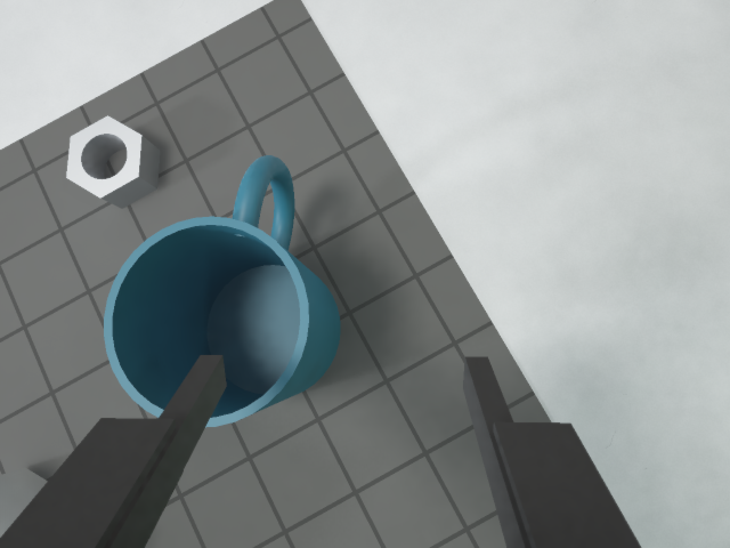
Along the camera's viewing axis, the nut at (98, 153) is 0.270 meters out.
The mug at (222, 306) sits 0.258 meters from the camera.
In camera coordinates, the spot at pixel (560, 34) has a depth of 0.272 meters.
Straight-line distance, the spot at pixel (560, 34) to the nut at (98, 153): 0.259 meters.
